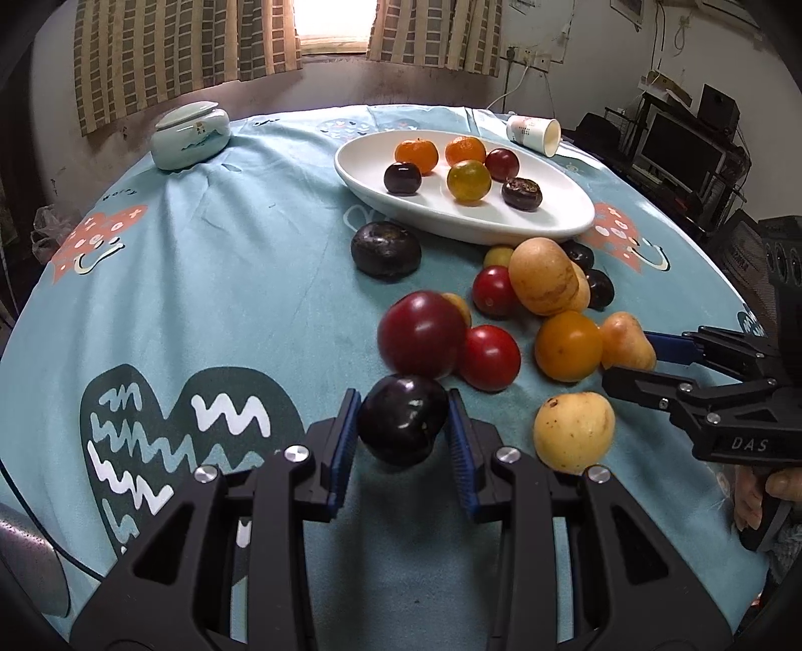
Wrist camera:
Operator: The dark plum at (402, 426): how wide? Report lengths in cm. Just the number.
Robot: 3
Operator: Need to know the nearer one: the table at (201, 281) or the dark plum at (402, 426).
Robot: dark plum
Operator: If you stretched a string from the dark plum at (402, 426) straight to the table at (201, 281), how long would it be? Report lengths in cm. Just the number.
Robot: 17
